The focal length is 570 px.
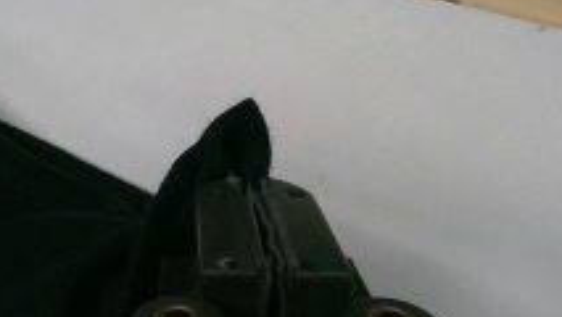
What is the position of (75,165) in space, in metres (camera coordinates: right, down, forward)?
(-0.062, 0.002, 0.165)

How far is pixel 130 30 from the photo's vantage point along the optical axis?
209mm

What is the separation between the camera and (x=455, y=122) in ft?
0.60

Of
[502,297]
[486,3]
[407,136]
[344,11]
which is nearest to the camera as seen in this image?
[502,297]

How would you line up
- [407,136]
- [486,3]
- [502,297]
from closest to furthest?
[502,297] → [407,136] → [486,3]

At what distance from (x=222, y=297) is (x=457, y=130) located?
0.12 m

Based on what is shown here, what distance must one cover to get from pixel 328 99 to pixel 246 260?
4.42 inches

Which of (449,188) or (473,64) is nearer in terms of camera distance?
(449,188)

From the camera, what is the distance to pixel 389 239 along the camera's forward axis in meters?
0.16

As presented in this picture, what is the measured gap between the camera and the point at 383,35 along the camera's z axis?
0.20 meters

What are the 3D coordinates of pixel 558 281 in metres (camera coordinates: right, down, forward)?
(0.068, 0.031, 0.152)

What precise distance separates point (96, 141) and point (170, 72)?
3.6cm

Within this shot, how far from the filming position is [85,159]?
0.17 meters

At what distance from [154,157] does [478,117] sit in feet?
0.32

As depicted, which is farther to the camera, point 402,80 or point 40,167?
point 402,80

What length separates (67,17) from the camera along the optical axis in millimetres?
215

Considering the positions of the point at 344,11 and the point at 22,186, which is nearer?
the point at 22,186

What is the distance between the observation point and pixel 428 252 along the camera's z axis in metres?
0.16

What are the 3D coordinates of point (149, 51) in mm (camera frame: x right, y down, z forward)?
(-47, -38, 203)

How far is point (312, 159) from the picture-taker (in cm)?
17.4

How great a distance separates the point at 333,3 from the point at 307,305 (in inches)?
6.11

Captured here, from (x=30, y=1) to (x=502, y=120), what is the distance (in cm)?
17.8

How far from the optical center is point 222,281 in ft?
0.26
